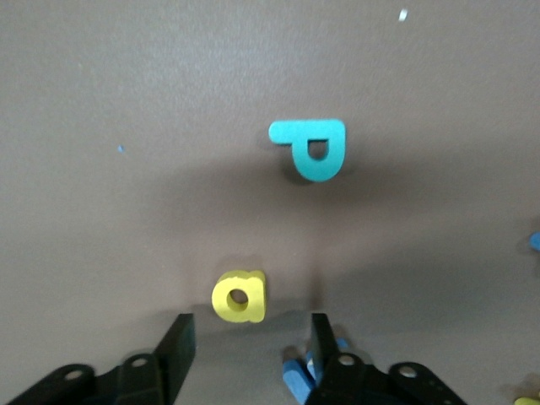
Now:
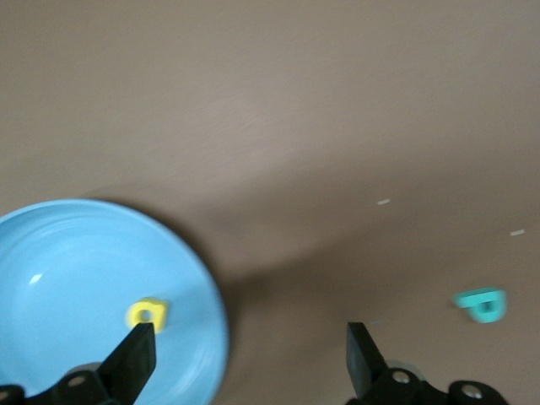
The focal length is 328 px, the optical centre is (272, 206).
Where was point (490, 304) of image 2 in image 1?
[327, 148]
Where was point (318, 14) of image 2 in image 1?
out of view
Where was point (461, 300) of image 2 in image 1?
[274, 131]
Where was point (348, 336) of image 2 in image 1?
on the gripper
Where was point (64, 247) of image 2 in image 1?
out of view
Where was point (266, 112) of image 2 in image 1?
out of view
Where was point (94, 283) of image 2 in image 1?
out of view
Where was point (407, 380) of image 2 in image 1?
on the gripper
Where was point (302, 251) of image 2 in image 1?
out of view
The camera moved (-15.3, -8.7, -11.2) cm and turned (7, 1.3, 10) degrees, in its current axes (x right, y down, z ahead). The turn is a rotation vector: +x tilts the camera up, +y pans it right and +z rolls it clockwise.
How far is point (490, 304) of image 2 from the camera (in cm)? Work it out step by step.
Same point in image 1: (327, 148)
Lens distortion: small
With the camera's turn undone = (327, 148) rotated by (-7, -1.3, -10) degrees = (311, 181)
Disparity in x = 311 - 490 = -179 px
Pixels from centre = 311 - 272 = 39 px
Depth = (focal length × move right - pixels from centre × move ahead) / disparity = (328 × (-15.3) - 39 × (-11.2)) / (-179) = (-5018.4 - (-436.8)) / (-179) = -4581.6 / (-179) = 25.6 cm
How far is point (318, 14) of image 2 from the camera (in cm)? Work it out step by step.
Same point in image 1: out of view, so can't triangulate
Depth ≈ 22.7 cm
